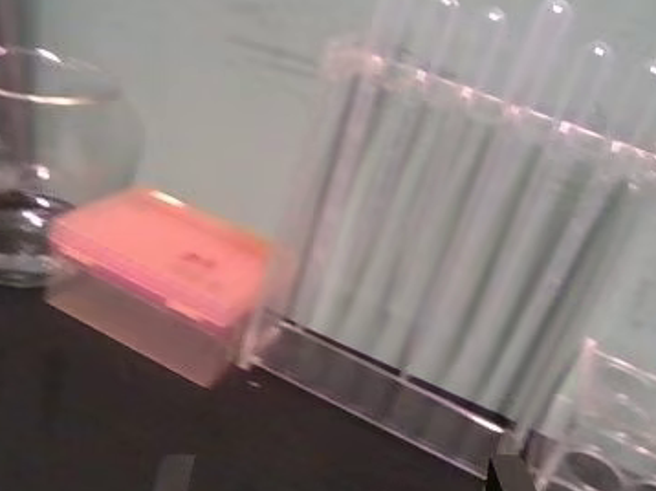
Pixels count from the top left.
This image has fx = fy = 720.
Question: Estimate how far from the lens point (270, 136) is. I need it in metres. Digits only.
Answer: 0.430

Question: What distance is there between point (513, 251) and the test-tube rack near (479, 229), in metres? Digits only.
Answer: 0.022

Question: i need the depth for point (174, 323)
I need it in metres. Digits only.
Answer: 0.377

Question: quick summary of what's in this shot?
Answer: A blurry, tilted view of a dark surface with a round clear glass vessel, a clear box with a pinkish-orange lid, and a clear rack of upright tubes, with part of another clear holder at the right edge.

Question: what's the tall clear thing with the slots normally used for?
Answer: Holding test tubes upright

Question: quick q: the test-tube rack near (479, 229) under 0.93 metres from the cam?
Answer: Yes

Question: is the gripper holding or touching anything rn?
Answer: No, the gripper doesn't appear to be holding or touching anything.

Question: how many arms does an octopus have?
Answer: Eight

